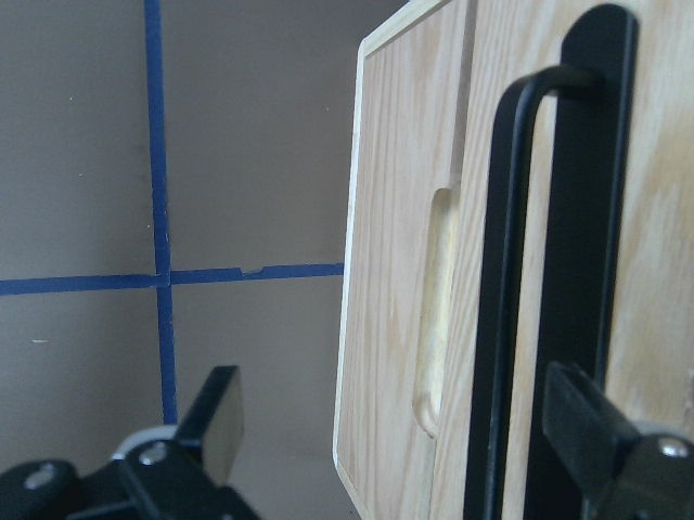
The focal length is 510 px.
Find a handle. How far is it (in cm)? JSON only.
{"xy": [591, 81], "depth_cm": 15.3}
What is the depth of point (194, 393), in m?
0.378
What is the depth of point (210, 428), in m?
0.114
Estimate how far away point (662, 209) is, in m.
0.139
